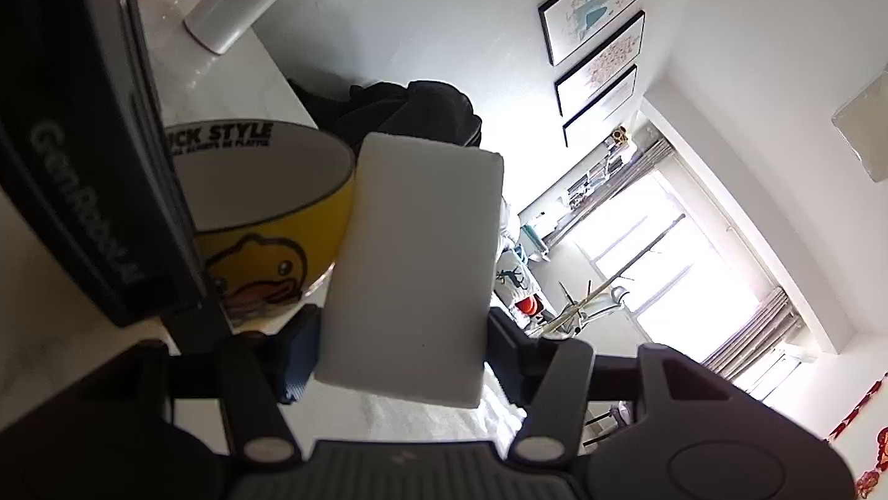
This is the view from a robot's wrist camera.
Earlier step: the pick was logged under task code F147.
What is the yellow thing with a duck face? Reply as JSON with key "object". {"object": "bowl"}
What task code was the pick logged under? The pick was logged under task code F147.
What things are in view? A white block held in a black gripper, a yellow bowl with a duck face, dark cloth, framed pictures, bright windows and curtains are in view.
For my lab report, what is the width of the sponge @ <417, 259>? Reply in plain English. I'd put it at 5.0 cm.
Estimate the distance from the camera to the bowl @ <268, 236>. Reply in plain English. The depth is 14.3 cm.
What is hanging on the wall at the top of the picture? Framed pictures
